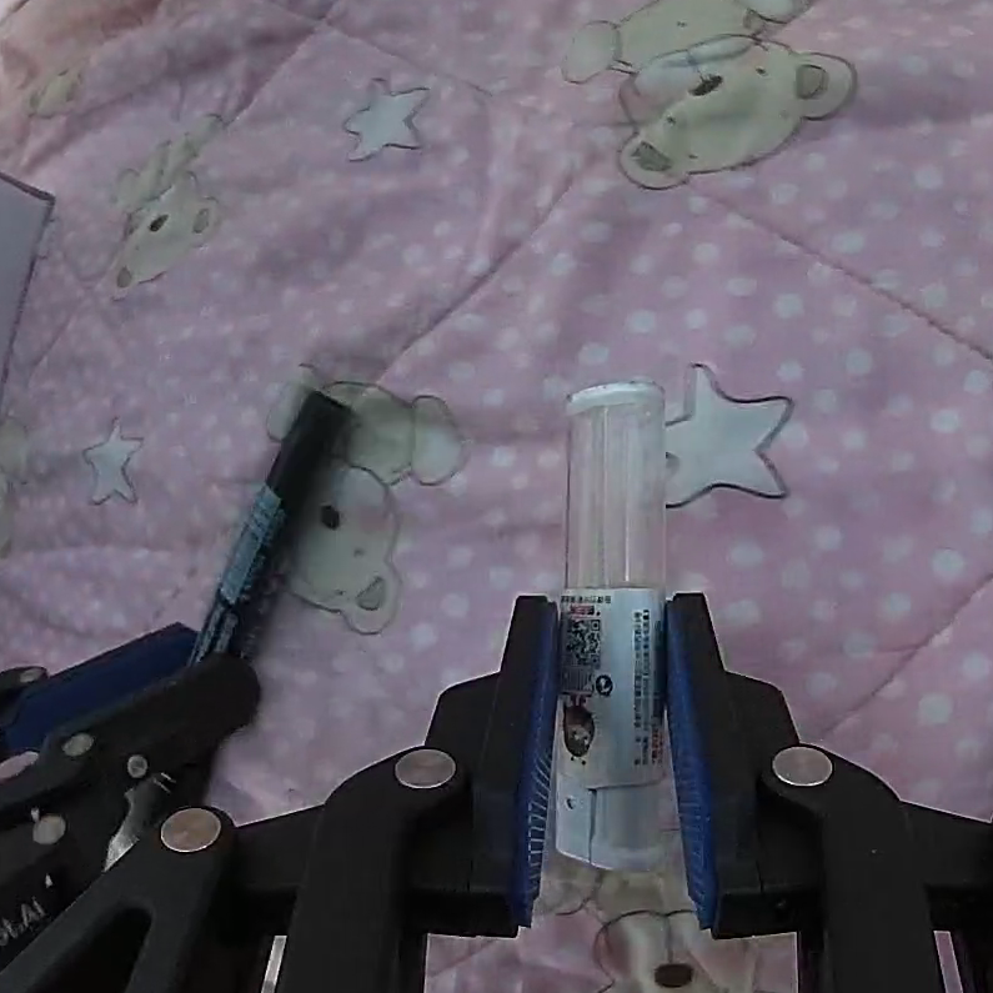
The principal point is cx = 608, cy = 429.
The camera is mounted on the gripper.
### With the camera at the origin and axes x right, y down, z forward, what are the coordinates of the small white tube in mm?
(2, 22, 120)

